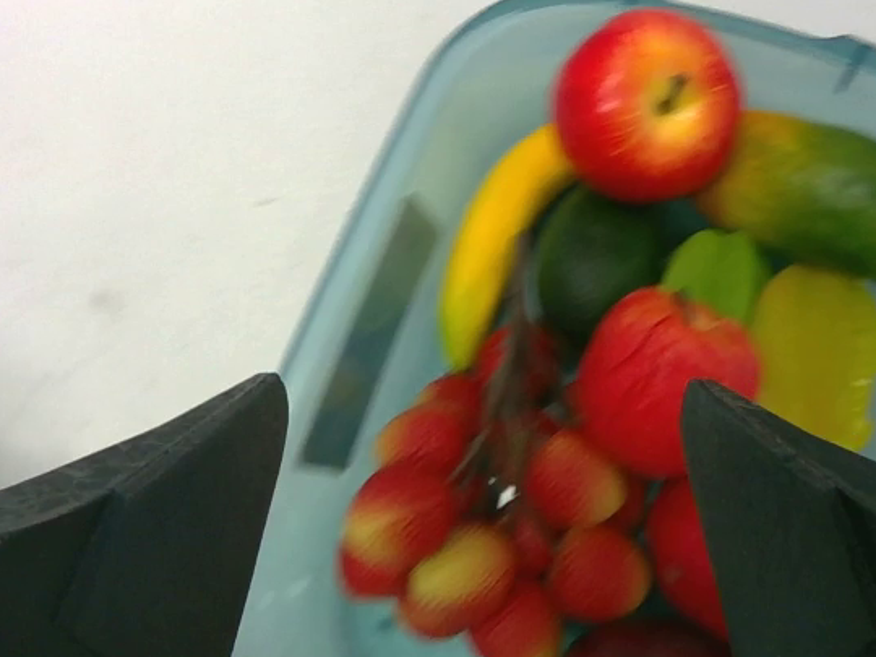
- Horizontally in the camera view, the space between the red apple at (x=646, y=103) and the short yellow fruit at (x=495, y=232) lies on which side of the short yellow fruit at (x=495, y=232), left or right?
= right
- If this photo were rotated 90 degrees clockwise, would the mango at (x=820, y=192) end up below or above the red apple at (x=646, y=103)?
= below
- If the image were flipped only top to bottom, which side of the short yellow fruit at (x=495, y=232) would the mango at (x=820, y=192) be on, right or left?
= right
